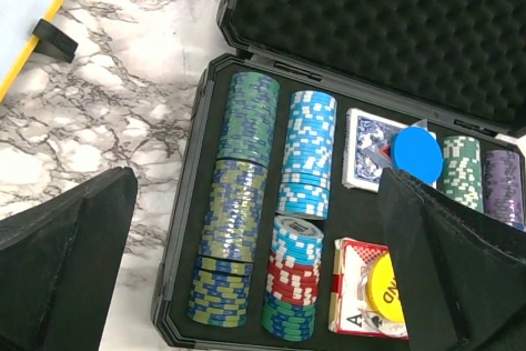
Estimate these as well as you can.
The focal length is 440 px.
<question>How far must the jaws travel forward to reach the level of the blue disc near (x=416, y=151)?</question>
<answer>Roughly 0.131 meters.</answer>
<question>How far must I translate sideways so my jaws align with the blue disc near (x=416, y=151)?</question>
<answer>Around 0.123 meters to the right.</answer>
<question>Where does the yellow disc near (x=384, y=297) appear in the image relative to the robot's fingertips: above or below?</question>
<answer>In the image, the yellow disc near (x=384, y=297) is below the robot's fingertips.</answer>
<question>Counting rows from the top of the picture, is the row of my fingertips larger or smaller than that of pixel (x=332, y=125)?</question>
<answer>The row number is larger for the fingertips.</answer>
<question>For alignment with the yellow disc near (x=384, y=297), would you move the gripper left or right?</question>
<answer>Easy: right.</answer>
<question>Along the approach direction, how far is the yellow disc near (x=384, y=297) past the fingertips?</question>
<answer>Approx. 0.023 meters.</answer>
